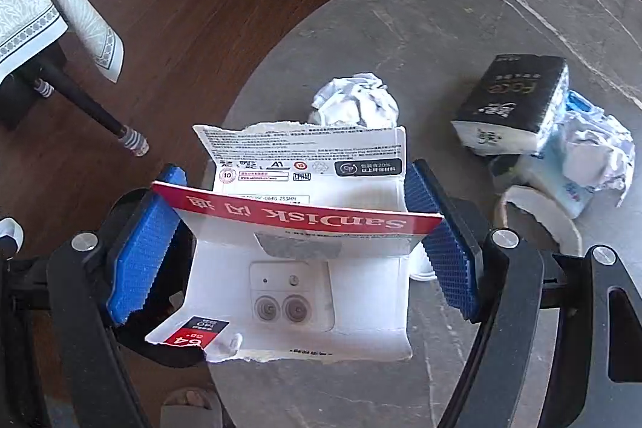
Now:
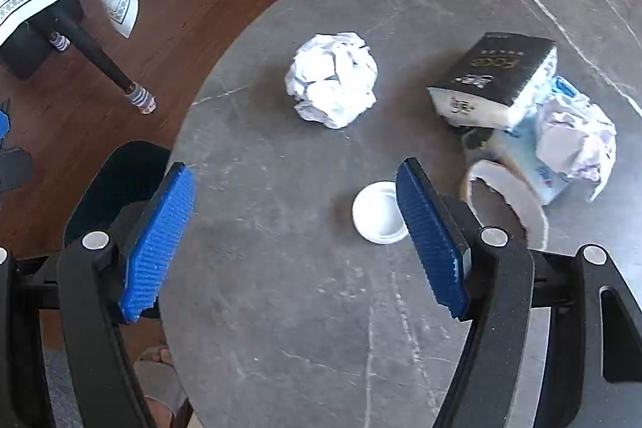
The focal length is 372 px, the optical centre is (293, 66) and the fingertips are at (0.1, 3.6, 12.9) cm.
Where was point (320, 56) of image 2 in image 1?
[342, 103]
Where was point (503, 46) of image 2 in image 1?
[517, 69]
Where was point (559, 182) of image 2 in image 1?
[585, 195]
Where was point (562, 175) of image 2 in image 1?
[589, 188]
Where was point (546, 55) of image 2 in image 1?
[560, 74]
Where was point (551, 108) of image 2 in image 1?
[573, 127]
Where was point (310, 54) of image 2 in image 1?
[332, 101]
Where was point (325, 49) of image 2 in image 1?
[346, 95]
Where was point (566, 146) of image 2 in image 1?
[592, 162]
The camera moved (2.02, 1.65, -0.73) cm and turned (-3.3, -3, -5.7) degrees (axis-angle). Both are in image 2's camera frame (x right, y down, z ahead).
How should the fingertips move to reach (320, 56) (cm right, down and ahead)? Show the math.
In image 1: (342, 103)
Lens distortion: small
Without the rotation = (342, 103) rotated by (3.3, 3, 5.7) degrees = (359, 87)
Shift in x = 359 − 320 = 39 px
Pixels from centre = 359 − 293 = 66 px
Depth = (focal length × move right − pixels from centre × move ahead) ÷ shift = (372 × 2.02 − 66 × (-0.73)) ÷ 39 = (751.44 − (-48.18)) ÷ 39 = 799.62 ÷ 39 = 20.5 cm
Right of the camera = (x − centre x) × depth ÷ focal length = (320 − 293) × 20.5 ÷ 372 = 1.5 cm
Down from the camera = (y − centre y) × depth ÷ focal length = (56 − 66) × 20.5 ÷ 372 = -0.6 cm
From the fingertips = (right, down, depth) − fingertips = (1.5, -0.6, 20.5) − (0.1, 3.6, 12.9) = (1.4, -4.2, 7.6) cm
Between the fingers? no
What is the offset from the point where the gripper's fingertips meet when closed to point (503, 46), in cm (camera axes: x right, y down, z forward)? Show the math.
In image 1: (517, 69)
Lens distortion: too large to triangulate
Estimated depth ≈ 19.4 cm
Right of the camera ≈ 12.4 cm
Down from the camera ≈ -1.2 cm
From the fingertips = (right, down, depth) − fingertips = (12.4, -1.2, 19.4) − (0.1, 3.6, 12.9) = (12.3, -4.8, 6.5) cm
Between the fingers? no
